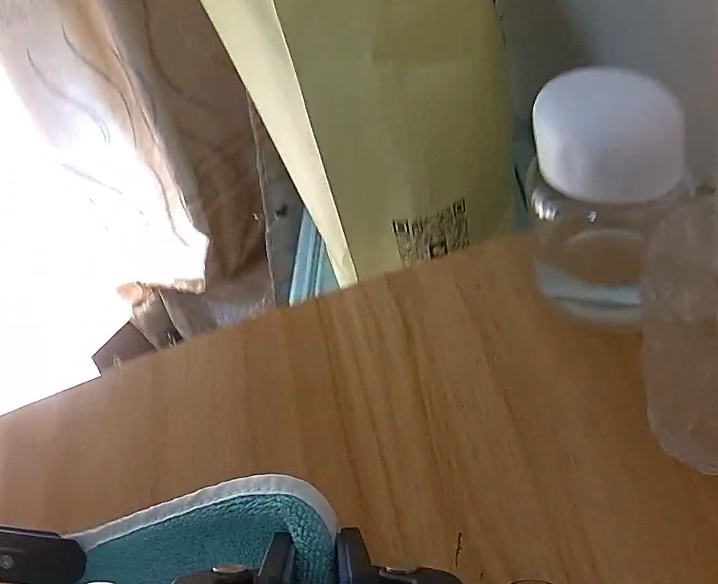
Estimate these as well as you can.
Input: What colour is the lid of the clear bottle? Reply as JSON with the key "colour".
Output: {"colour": "white"}
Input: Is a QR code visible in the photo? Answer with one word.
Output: Yes
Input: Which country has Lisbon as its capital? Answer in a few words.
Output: Portugal
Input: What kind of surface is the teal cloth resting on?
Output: A wooden tabletop
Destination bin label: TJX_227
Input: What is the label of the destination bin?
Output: TJX_227
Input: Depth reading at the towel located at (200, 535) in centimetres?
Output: 15.1 cm
